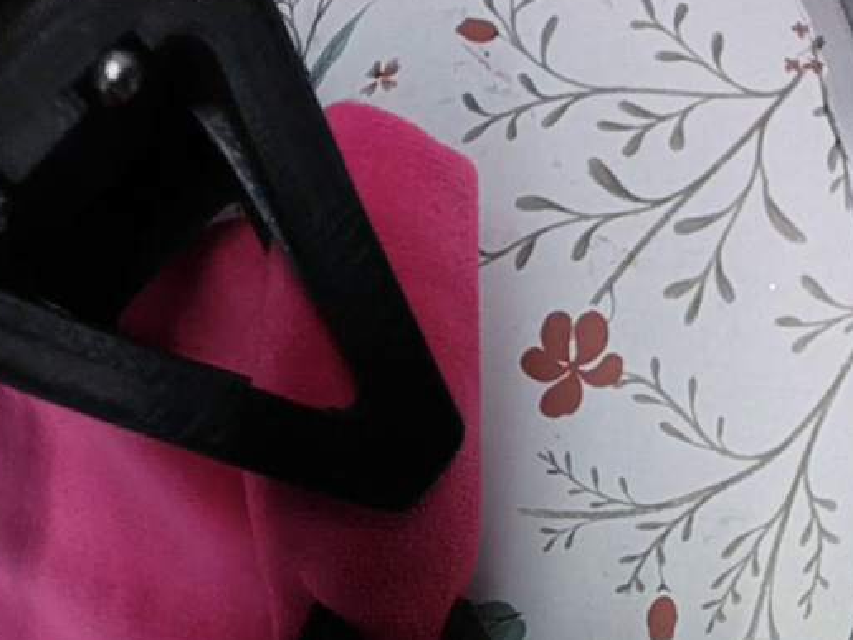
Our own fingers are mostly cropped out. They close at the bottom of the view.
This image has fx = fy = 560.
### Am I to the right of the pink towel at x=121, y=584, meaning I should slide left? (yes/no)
yes

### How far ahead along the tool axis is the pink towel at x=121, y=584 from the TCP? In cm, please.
1.5

